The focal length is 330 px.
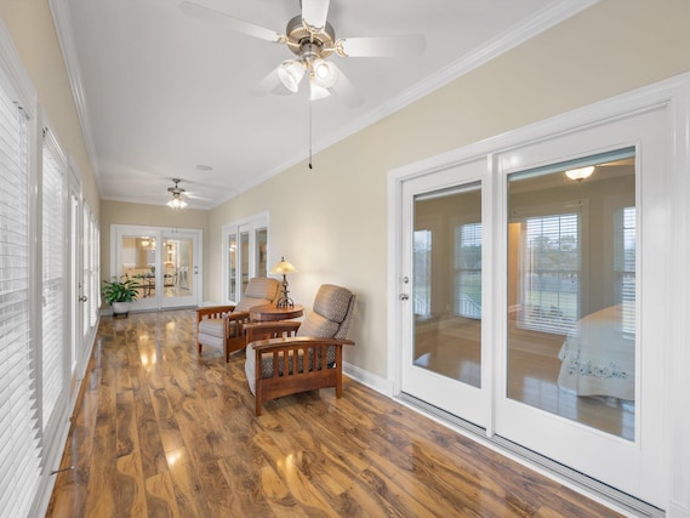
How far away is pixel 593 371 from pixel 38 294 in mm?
2893

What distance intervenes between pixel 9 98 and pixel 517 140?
2433 mm

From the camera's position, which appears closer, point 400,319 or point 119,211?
point 400,319

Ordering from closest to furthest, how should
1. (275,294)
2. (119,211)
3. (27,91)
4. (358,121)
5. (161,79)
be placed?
1. (27,91)
2. (161,79)
3. (358,121)
4. (275,294)
5. (119,211)

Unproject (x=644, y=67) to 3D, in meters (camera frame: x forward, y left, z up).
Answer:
(1.52, -1.42, 0.91)

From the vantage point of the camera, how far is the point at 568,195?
1.88 meters

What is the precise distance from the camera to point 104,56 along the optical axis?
2.34m

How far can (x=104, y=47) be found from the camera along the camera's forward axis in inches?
88.9

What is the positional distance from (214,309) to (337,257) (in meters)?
2.03

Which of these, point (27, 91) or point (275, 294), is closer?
point (27, 91)

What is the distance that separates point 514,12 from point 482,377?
2.25 meters

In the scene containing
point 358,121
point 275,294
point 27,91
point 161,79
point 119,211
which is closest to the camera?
point 27,91

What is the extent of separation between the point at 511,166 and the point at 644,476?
1.77 m

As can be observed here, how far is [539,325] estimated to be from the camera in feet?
6.62

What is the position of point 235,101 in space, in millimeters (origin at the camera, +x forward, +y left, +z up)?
(2961, 945, 1378)

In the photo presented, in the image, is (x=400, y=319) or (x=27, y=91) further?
(x=400, y=319)

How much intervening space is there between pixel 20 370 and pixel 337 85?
6.69 ft

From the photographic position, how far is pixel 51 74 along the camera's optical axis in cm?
196

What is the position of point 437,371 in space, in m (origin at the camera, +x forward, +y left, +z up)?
(2.63, -0.74, -0.90)

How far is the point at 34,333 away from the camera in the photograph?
162 cm

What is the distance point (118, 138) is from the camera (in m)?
3.90

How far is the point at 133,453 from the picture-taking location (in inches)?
82.9

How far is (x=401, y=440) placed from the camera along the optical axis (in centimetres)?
220
